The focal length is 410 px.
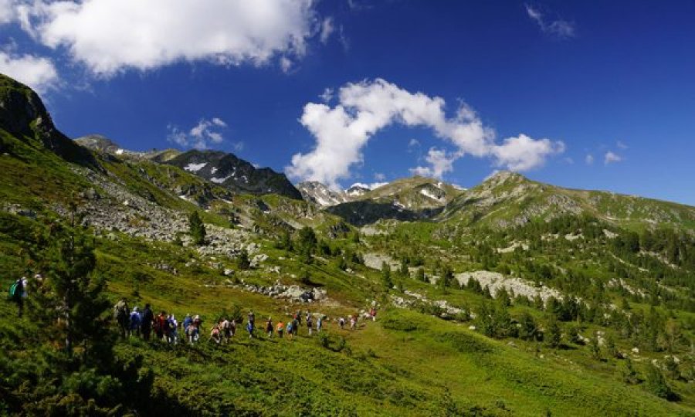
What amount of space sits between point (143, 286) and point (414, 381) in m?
38.6

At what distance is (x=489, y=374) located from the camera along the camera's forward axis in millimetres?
53281

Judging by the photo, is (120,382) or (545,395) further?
(545,395)

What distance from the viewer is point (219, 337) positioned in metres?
36.8

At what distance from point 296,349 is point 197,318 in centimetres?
1292

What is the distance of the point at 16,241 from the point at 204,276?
31.0 metres

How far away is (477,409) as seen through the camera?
39375 mm

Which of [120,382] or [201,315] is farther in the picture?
[201,315]

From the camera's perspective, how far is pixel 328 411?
2872 centimetres

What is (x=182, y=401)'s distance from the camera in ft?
69.9

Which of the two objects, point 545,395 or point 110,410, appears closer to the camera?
point 110,410

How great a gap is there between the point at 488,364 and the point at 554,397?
8630 mm

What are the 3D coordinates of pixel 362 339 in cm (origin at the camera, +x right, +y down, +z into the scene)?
(225, 1955, 6138)

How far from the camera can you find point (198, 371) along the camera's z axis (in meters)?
26.9

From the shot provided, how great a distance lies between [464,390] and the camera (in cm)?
4819

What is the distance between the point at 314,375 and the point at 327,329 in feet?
85.5

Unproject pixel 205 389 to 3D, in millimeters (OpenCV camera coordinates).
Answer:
(-8368, 10694, 24266)

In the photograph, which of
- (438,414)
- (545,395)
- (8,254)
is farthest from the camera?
(545,395)

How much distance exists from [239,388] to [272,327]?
24238 mm

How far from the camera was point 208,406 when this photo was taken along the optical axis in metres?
22.2

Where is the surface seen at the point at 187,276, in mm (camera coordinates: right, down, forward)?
(-28882, 12318, 74062)

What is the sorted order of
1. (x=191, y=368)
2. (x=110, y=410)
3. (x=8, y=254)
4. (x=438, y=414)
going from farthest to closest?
1. (x=8, y=254)
2. (x=438, y=414)
3. (x=191, y=368)
4. (x=110, y=410)

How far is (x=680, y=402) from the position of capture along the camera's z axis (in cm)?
7938
